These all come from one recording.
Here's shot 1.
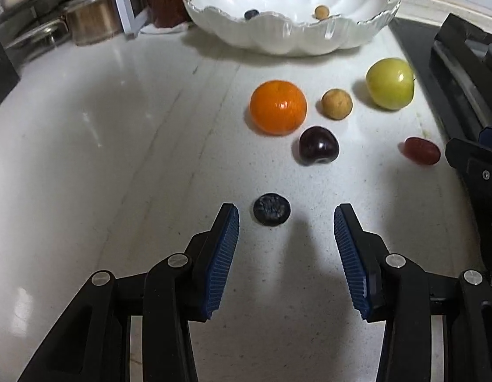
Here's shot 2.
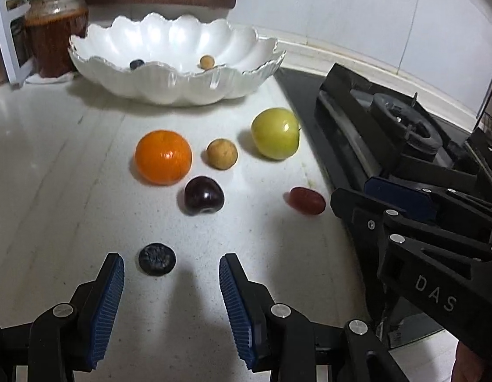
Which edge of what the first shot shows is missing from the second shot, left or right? left
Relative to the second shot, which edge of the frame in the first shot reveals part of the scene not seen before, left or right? left
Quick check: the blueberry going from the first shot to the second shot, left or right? left
